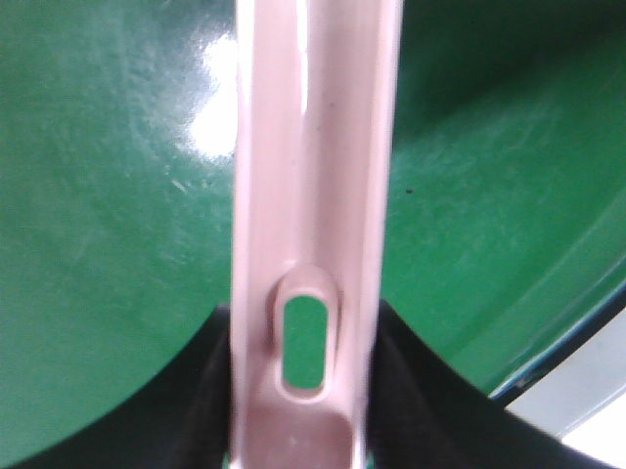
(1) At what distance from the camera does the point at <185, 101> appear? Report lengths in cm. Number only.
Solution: 19.3
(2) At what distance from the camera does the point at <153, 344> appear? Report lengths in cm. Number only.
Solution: 27.2
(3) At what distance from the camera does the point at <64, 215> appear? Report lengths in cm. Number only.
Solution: 23.1
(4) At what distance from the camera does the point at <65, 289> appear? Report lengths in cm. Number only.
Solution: 25.7
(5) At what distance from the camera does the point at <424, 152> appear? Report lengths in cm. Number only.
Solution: 19.3
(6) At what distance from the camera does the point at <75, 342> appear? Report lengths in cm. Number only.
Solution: 27.9
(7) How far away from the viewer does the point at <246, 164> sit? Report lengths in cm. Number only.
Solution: 10.2
